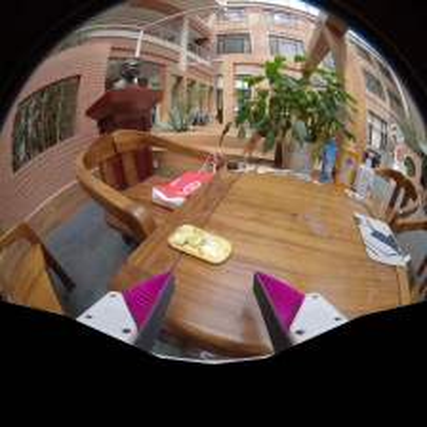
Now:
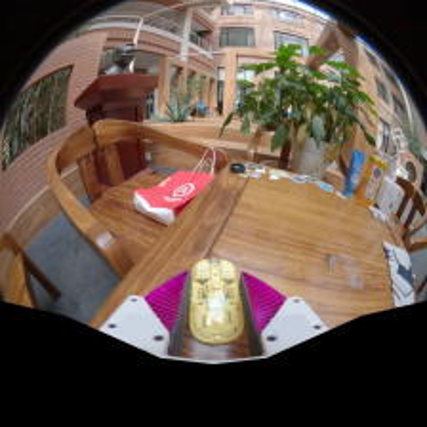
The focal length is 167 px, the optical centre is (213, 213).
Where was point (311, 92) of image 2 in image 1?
[295, 100]
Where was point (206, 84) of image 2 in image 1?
[206, 93]
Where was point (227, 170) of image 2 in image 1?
[224, 168]
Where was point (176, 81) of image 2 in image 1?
[176, 90]
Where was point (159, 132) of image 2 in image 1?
[167, 140]
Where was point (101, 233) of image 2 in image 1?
[137, 208]
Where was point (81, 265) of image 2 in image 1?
[96, 259]
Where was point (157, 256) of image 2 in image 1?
[180, 214]
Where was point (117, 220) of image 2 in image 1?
hidden
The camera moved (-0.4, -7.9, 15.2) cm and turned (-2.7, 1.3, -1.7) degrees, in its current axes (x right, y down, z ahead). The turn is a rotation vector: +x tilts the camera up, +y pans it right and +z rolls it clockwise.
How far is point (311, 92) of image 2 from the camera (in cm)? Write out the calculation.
In image 1: (295, 100)
Lens distortion: too large to triangulate
Depth ≈ 53.4 cm
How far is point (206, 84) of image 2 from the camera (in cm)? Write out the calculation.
In image 1: (206, 93)
Lens distortion: too large to triangulate
Depth ≈ 535.9 cm
